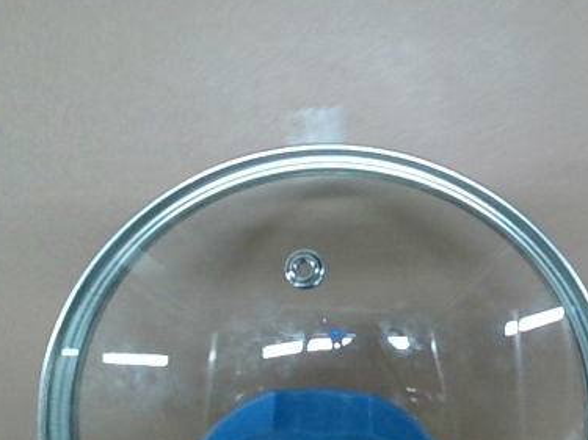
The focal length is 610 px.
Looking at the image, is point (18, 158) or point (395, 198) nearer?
point (395, 198)

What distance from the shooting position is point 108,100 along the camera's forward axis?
0.272 meters

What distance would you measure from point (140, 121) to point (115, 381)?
0.110 meters

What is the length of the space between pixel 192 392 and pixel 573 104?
20.2cm

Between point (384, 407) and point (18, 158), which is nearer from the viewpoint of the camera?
point (384, 407)

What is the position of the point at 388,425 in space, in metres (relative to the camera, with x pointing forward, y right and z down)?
(0.127, 0.020, 0.045)

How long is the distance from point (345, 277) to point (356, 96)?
0.077 meters

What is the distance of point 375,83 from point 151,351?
0.145 meters

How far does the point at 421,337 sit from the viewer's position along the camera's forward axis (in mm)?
248

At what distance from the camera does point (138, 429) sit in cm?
25.7

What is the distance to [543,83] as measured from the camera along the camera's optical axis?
252 millimetres

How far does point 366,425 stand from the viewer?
12.7cm

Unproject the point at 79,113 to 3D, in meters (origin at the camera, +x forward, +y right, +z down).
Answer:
(0.274, -0.091, -0.045)

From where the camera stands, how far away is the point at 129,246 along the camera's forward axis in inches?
7.12

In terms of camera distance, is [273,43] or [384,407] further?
[273,43]

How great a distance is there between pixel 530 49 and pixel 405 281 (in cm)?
11.1

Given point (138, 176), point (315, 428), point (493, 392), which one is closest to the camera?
point (315, 428)

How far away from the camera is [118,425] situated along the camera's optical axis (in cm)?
25.6

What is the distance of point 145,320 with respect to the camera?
0.830ft

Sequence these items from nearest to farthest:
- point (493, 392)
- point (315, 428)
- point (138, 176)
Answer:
point (315, 428) < point (493, 392) < point (138, 176)

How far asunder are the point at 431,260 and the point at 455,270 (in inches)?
0.42

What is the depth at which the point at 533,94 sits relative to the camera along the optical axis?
0.829 ft

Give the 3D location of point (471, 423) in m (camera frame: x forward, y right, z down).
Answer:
(0.246, 0.075, 0.087)
